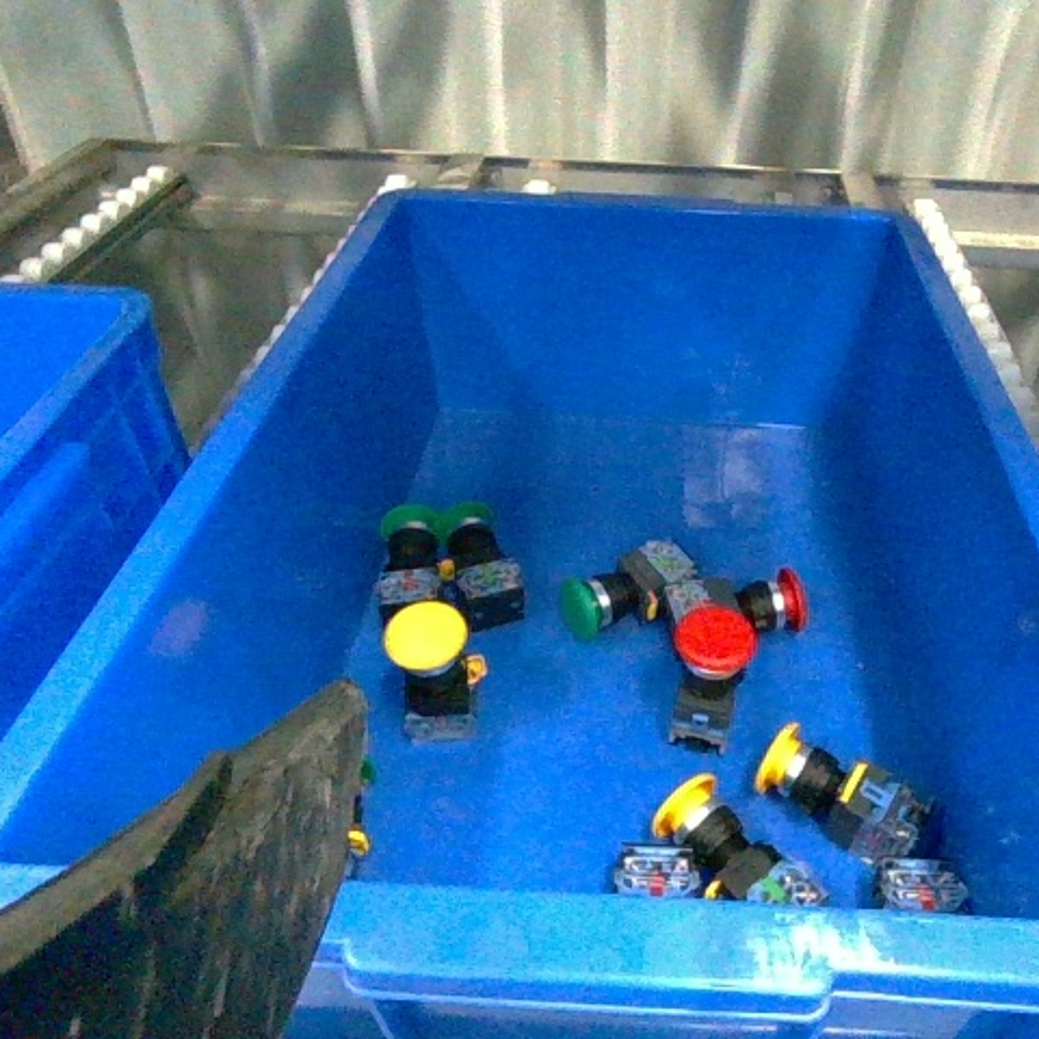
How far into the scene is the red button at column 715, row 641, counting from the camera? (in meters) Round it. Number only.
0.44

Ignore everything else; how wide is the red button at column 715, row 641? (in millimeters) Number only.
42

